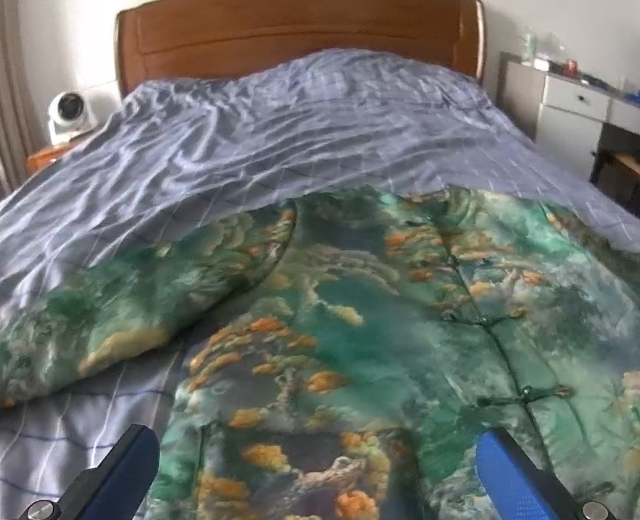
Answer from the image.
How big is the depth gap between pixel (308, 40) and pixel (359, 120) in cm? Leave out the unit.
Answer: 53
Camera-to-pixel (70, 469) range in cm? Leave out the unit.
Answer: 22
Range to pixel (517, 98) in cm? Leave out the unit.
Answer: 183
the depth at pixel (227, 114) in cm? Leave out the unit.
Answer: 128
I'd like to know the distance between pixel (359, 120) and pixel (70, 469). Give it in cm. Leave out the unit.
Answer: 117
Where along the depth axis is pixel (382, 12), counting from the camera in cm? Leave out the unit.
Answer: 166
